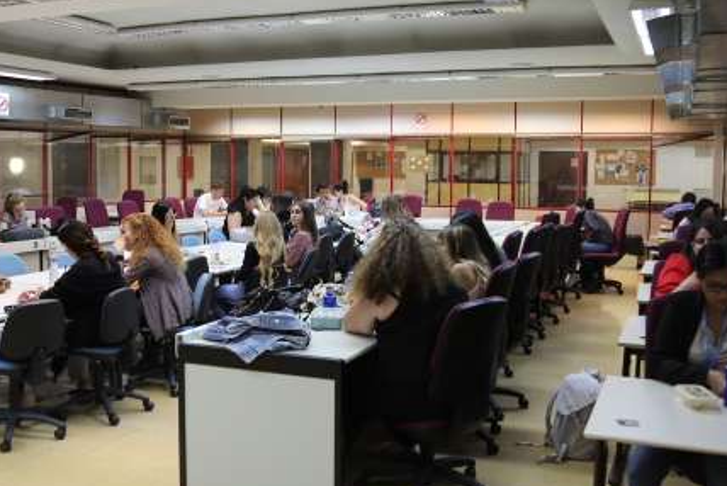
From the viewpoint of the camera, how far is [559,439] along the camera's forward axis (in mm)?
4346

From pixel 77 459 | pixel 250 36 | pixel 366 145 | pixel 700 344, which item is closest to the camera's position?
pixel 700 344

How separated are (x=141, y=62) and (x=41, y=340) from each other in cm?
710

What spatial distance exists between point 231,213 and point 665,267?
5.61 meters

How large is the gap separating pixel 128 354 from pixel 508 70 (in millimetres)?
6753

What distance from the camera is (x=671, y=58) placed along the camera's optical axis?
17.5 ft

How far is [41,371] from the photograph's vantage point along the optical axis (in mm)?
4477

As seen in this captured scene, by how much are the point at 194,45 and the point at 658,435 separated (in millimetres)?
8755

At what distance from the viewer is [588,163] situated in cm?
1313

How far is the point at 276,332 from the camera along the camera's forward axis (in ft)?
11.7

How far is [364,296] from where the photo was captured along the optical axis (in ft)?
11.8

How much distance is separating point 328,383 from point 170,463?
1408 mm

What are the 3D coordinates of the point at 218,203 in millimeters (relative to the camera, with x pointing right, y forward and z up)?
(-2274, 12115, 627)

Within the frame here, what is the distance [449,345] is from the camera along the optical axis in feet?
11.2

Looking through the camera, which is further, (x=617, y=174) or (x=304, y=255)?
(x=617, y=174)

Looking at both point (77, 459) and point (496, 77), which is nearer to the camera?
point (77, 459)

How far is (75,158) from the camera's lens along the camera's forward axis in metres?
12.7

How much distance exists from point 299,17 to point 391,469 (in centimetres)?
470

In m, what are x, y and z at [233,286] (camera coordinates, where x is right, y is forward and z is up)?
(-1.06, 6.36, -0.35)

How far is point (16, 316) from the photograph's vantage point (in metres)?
4.17

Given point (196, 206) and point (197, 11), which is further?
point (196, 206)

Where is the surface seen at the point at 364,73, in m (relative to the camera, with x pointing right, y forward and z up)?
(0.01, 10.64, 2.32)

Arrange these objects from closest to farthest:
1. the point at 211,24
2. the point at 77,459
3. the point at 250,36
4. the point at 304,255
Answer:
the point at 77,459 → the point at 304,255 → the point at 211,24 → the point at 250,36
